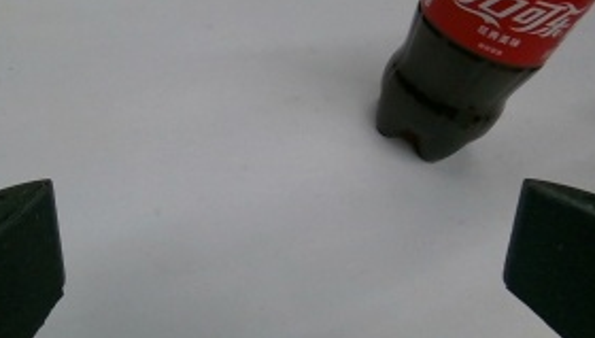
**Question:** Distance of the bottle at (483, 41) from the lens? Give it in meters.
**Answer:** roughly 0.198 m

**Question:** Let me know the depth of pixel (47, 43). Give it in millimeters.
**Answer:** roughly 235 mm

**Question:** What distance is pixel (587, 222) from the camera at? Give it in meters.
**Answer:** roughly 0.082 m

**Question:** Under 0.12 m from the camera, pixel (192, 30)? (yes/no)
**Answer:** no

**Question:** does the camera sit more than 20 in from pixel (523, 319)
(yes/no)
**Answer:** no

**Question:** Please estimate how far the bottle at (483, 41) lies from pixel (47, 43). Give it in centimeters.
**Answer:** roughly 21.1 cm

